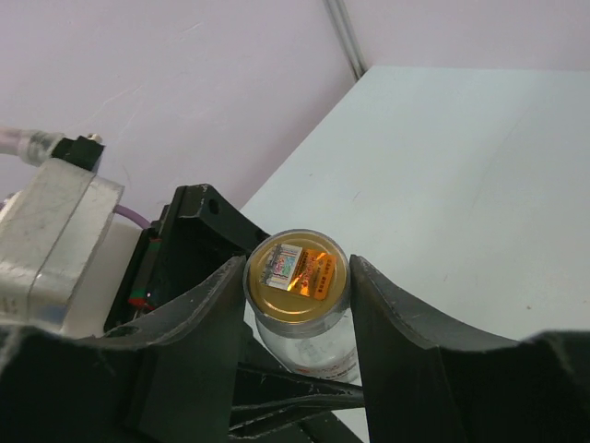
<question>is the bottle @ column 298, row 271 over 6 cm wide</question>
<answer>no</answer>
<question>What does the gold lid @ column 288, row 306 measure across?</question>
<answer>3.8 cm</answer>
<question>How far from the camera would you say the gold lid @ column 288, row 306 is?</question>
<answer>12.4 cm</answer>
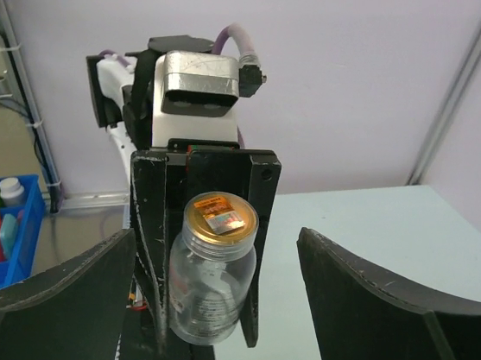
<question>How far from the camera would you say the bottle @ column 212, row 260 is?</question>
<answer>17.4 cm</answer>
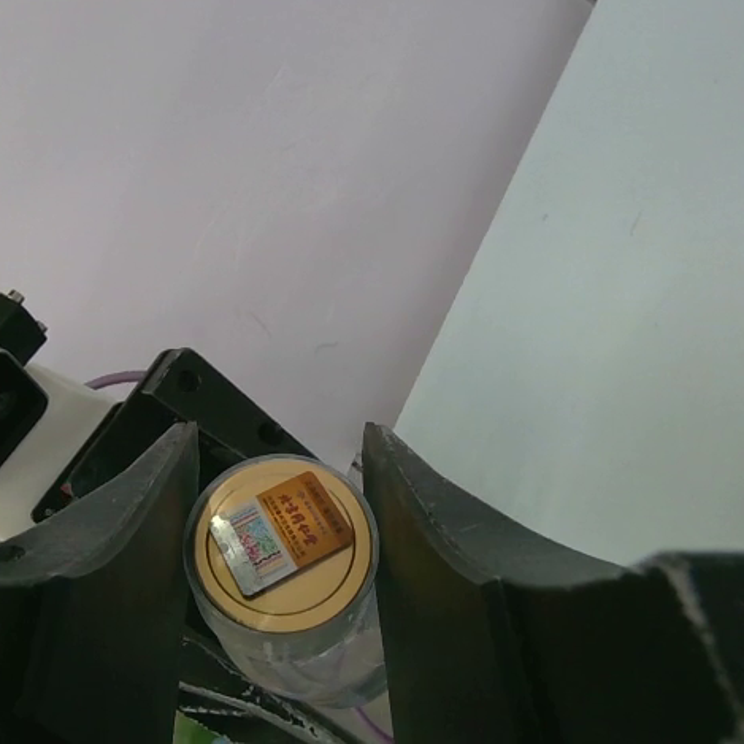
<question>How far from the camera would you say the gold lid @ column 310, row 597 is?</question>
<answer>11.5 cm</answer>
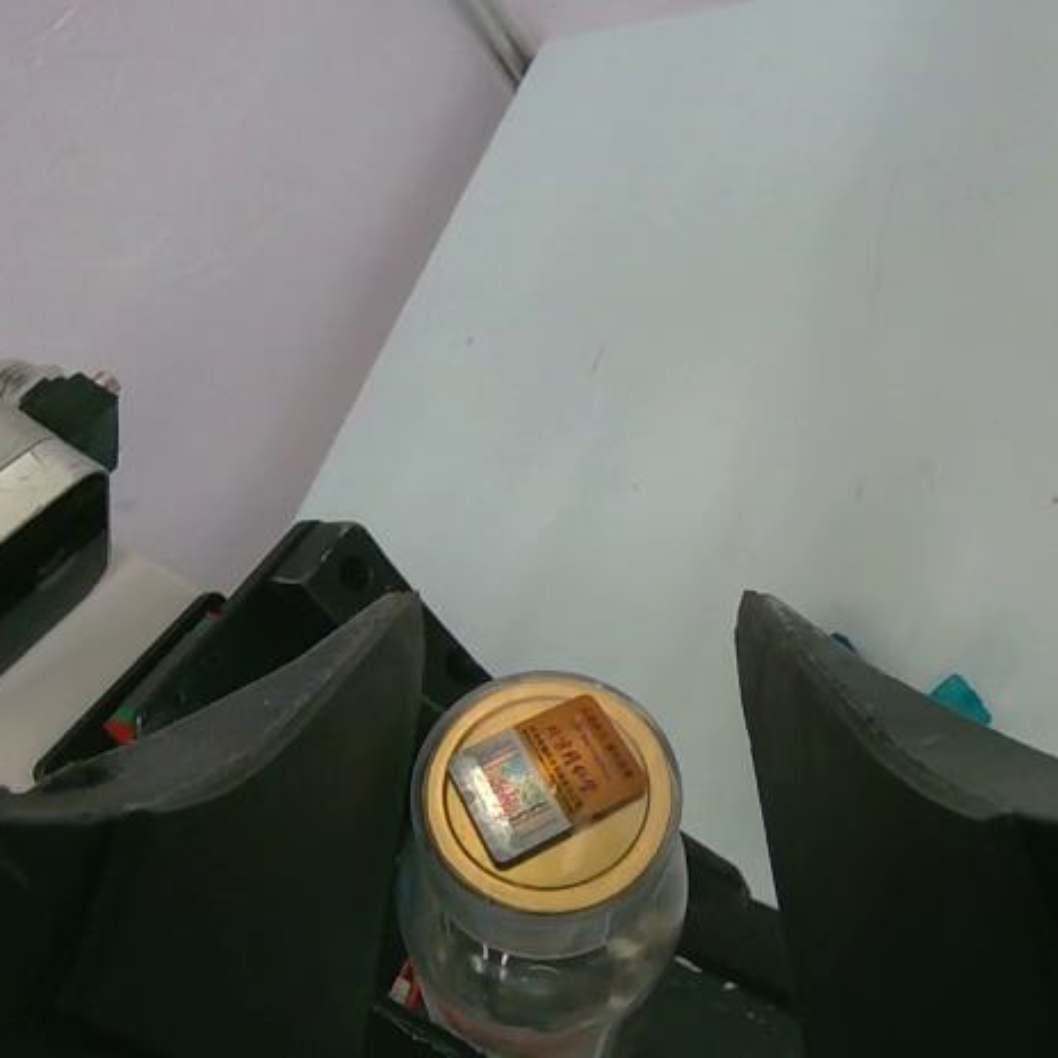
<question>How far from the camera would you say the round gold cap @ column 591, row 865 is?</question>
<answer>13.1 cm</answer>
